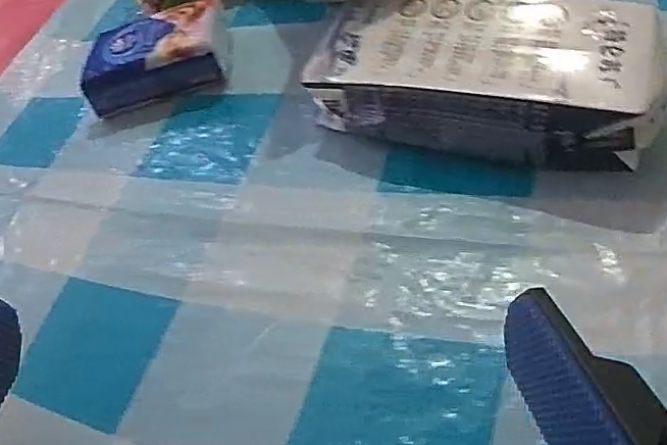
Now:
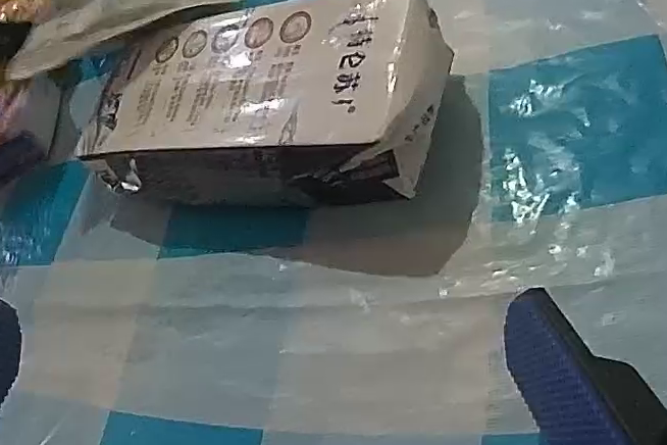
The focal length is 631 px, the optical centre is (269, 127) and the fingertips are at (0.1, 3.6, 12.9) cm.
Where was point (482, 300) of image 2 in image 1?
out of view
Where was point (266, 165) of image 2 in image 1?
[533, 119]
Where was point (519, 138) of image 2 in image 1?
out of view
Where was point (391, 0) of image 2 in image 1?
[638, 12]
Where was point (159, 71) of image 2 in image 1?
[406, 24]
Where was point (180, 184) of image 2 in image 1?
[422, 125]
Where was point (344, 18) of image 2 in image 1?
[597, 18]
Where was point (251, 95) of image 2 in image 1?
[516, 60]
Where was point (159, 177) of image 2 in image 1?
[403, 115]
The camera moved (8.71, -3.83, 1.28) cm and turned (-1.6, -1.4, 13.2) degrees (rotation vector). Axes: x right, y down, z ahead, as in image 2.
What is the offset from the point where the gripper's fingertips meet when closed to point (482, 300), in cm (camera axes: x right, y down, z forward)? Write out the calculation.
In image 1: out of view, so can't triangulate
Depth ≈ 14.5 cm
Right of the camera ≈ 5.3 cm
Down from the camera ≈ 4.3 cm
Offset = (right, down, depth) - fingertips = (5.3, 4.3, 14.5) - (0.1, 3.6, 12.9) = (5.2, 0.7, 1.6) cm
Is that point where the fingertips would close? no
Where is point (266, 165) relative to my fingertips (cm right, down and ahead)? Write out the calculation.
In image 1: (533, 119)
Lens distortion: significant, but it mostly cancels in the depth
Corrected for the turn = (533, 119) rotated by (1.6, 1.4, -13.2) degrees = (541, 39)
Shift in x = 541 - 266 = 275 px
Pixels from centre = 541 - 269 = 272 px
Depth = (focal length · move right - pixels from centre · move ahead) / shift = (631 · 8.71 - 272 · 1.28) / 275 = (5496.01 - 348.16) / 275 = 5147.85 / 275 = 18.7 cm
Right of the camera = (x - centre x) · depth / focal length = (266 - 269) · 18.7 / 631 = -0.1 cm
Down from the camera = (y - centre y) · depth / focal length = (165 - 127) · 18.7 / 631 = 1.1 cm
Offset = (right, down, depth) - fingertips = (-0.1, 1.1, 18.7) - (0.1, 3.6, 12.9) = (-0.2, -2.5, 5.8) cm
Is that point where the fingertips would close? no
